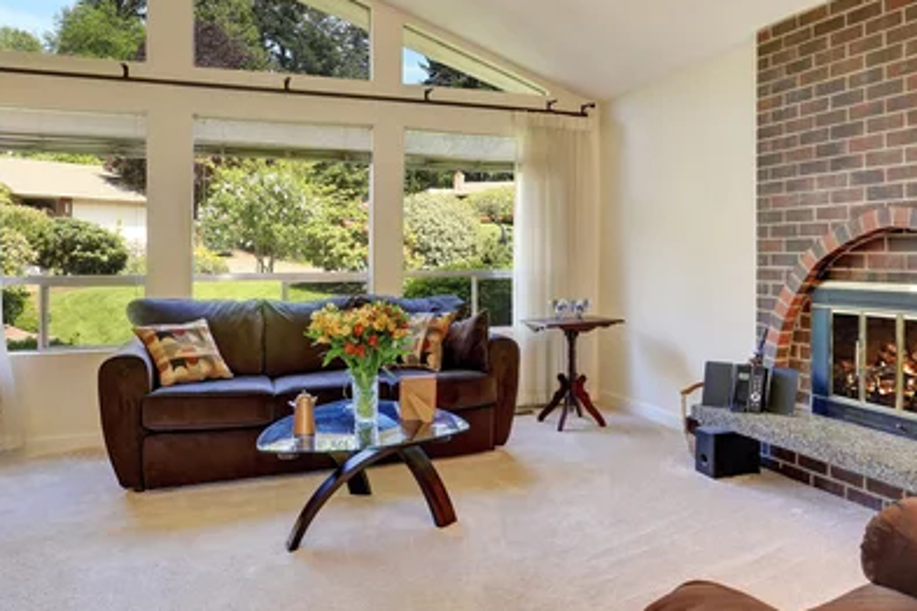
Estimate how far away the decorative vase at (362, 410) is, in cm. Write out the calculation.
Edge pixels: (363, 368), (368, 443)
Real size ≈ 31.6 cm
Apparent size = √((368 - 363)² + (443 - 368)²) = 75 px
Focal length ≈ 700 px
Depth = focal length × real size / apparent size = 700 × 31.6 / 75 = 294.9 cm
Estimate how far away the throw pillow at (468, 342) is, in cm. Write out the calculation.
Edge pixels: (483, 311), (483, 372)
Real size ≈ 35.7 cm
Apparent size = 372 - 311 = 61 px
Depth = focal length × real size / apparent size = 700 × 35.7 / 61 = 409.7 cm
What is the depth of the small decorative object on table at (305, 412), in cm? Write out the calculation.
Edge pixels: (304, 391), (304, 438)
Real size ≈ 19.1 cm
Apparent size = 438 - 391 = 47 px
Depth = focal length × real size / apparent size = 700 × 19.1 / 47 = 284.5 cm
